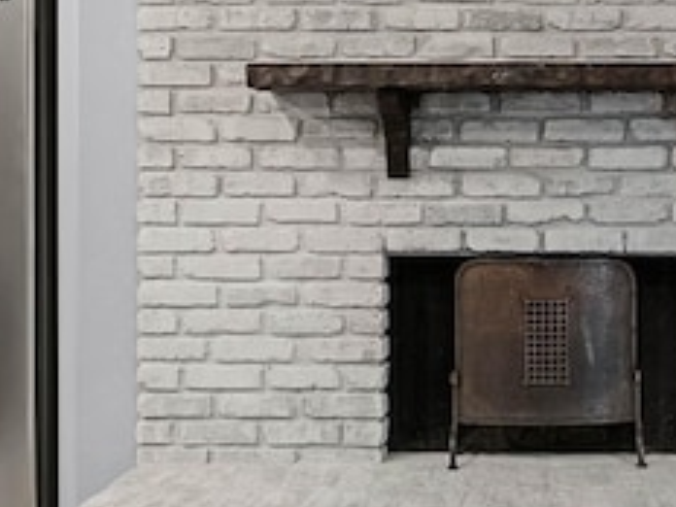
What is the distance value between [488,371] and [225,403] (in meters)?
0.73

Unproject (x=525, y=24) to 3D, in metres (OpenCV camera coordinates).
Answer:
(0.51, -0.63, 3.94)

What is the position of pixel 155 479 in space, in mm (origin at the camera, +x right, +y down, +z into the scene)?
(-460, 581, 3902)

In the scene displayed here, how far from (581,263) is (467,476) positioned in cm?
66

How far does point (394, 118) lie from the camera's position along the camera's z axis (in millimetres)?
3880

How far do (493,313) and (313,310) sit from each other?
1.63 feet

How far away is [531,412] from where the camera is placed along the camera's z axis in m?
3.99

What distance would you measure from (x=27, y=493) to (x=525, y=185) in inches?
62.9

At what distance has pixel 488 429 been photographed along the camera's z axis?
13.7ft

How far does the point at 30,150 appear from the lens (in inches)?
162

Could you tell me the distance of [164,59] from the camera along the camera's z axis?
411 cm

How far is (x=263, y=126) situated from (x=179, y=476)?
0.96 meters

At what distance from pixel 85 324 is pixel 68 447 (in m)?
0.34

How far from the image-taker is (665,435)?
4.10 metres

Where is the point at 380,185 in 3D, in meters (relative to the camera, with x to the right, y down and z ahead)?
(0.12, -0.19, 4.04)

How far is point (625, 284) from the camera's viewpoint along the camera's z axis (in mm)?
3960

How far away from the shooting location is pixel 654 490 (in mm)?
3629

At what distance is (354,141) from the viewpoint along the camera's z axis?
4.04 meters
